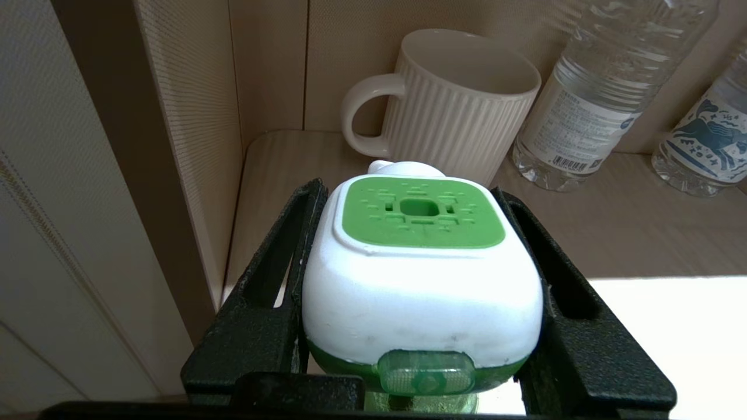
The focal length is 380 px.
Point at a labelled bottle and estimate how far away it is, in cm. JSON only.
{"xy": [634, 38], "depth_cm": 24.2}
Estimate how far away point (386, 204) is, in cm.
8.9
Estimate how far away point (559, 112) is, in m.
0.292
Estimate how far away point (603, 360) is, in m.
0.065
